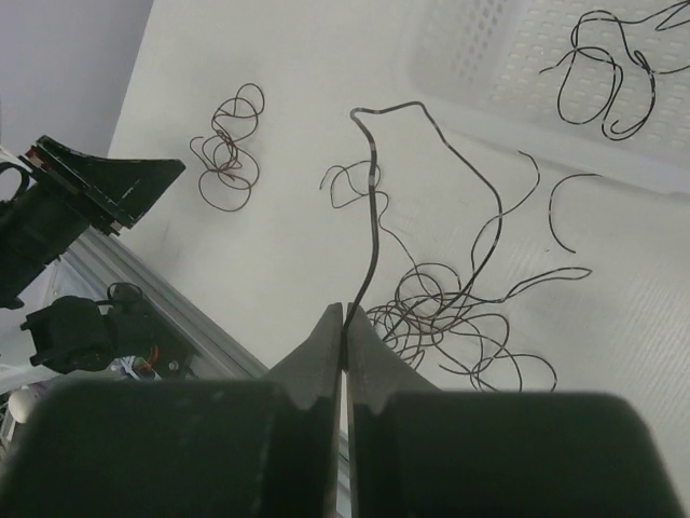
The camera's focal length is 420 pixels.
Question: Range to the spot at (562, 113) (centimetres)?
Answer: 34.4

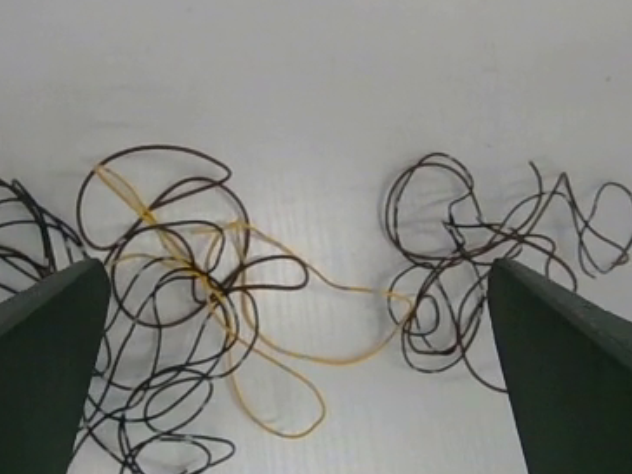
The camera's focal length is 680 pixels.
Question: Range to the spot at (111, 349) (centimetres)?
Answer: 30.6

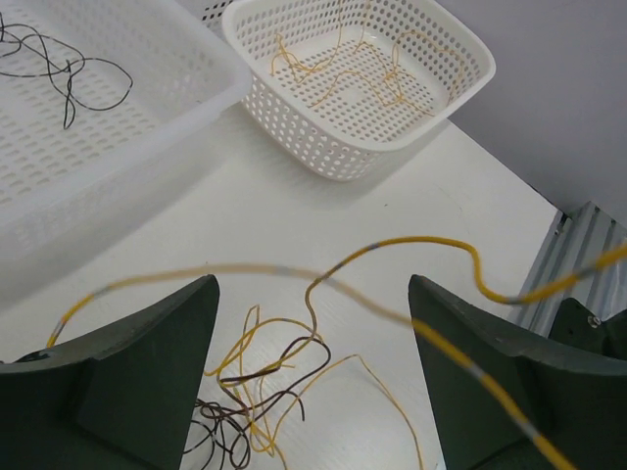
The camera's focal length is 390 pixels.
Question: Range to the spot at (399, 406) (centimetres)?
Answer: 32.9

